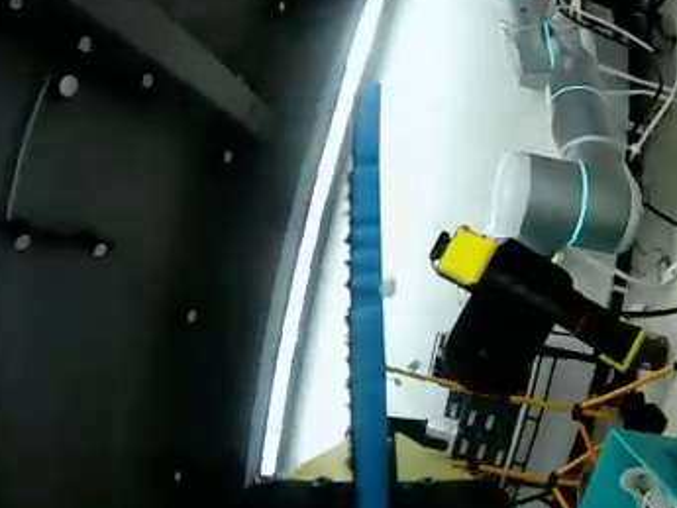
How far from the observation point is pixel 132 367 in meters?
2.700

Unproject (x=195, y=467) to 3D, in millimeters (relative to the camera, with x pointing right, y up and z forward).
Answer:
(-1360, -1921, 3269)

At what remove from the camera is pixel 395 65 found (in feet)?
11.012

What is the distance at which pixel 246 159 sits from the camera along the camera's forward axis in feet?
10.955

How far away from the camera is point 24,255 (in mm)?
1811

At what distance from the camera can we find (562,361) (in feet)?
8.686

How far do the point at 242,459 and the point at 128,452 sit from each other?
0.995 metres

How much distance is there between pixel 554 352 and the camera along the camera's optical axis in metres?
2.566

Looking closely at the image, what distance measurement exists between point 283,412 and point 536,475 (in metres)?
1.982

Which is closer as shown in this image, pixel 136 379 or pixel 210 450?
pixel 136 379

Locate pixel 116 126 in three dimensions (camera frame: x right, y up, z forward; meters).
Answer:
(-1.419, 0.833, 2.280)

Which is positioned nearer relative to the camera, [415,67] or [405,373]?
[405,373]

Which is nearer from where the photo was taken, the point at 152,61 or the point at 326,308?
the point at 152,61

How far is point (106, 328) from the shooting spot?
246.9 centimetres

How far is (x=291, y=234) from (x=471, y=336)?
291.3 cm

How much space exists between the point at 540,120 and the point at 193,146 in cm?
274.8

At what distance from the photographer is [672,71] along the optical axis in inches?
78.93
